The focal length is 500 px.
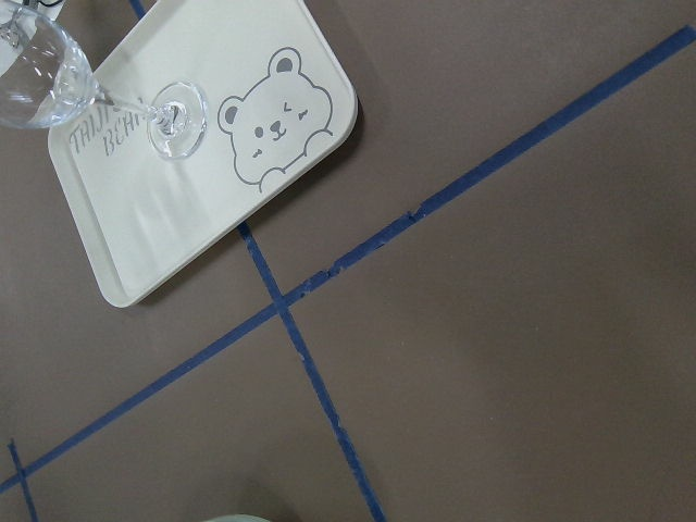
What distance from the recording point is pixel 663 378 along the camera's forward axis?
28.5cm

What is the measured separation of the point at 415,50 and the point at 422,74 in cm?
1.9

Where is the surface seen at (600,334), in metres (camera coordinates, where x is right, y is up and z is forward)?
(0.150, -0.045, 0.300)

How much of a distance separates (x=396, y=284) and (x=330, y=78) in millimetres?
165

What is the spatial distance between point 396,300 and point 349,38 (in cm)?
20.0

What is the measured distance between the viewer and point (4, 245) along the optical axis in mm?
576

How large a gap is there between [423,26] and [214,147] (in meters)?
0.199

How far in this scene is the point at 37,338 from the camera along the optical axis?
1.791 ft

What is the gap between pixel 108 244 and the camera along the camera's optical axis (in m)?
0.493

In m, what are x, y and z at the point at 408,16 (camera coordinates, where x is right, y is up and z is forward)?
(0.042, 0.173, 0.359)

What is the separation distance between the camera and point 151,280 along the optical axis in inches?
18.36

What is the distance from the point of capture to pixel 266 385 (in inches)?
16.05

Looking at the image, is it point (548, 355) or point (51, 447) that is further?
point (51, 447)

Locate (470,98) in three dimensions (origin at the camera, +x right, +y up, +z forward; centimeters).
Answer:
(8.1, 10.8, 33.8)

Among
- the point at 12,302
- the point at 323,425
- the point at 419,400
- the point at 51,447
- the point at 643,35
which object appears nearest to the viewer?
the point at 643,35

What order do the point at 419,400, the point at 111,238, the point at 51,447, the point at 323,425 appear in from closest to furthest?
the point at 419,400, the point at 323,425, the point at 111,238, the point at 51,447

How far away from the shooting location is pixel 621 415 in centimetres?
29.4

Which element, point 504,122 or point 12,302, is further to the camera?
point 12,302

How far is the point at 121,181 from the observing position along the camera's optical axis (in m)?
0.487

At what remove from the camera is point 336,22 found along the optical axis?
0.385 metres

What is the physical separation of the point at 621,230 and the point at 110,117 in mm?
460

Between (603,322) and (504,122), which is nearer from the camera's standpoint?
(603,322)

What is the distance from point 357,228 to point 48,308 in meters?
0.375
